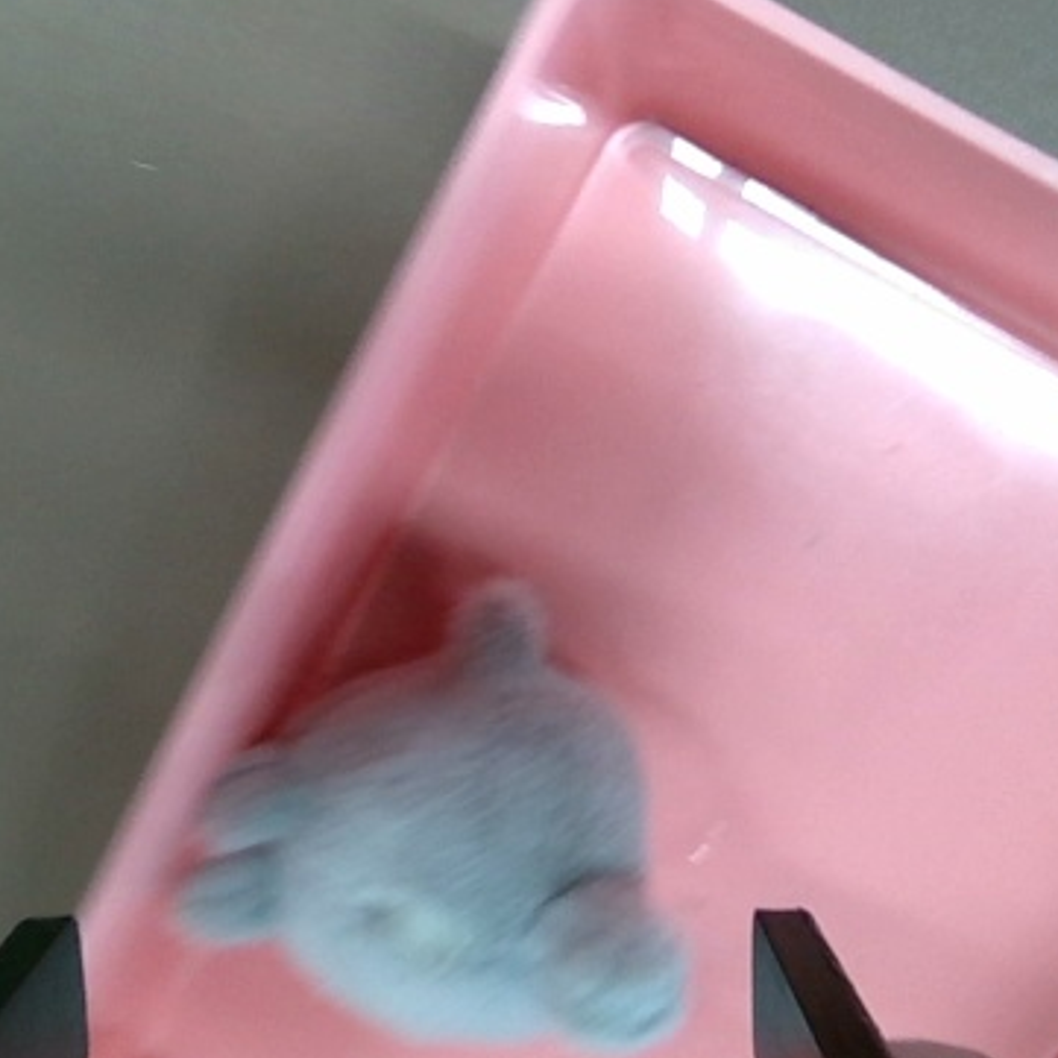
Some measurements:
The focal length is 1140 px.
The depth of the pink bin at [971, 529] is 266 mm.
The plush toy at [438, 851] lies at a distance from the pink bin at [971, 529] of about 144 mm.
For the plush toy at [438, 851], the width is 83 mm.
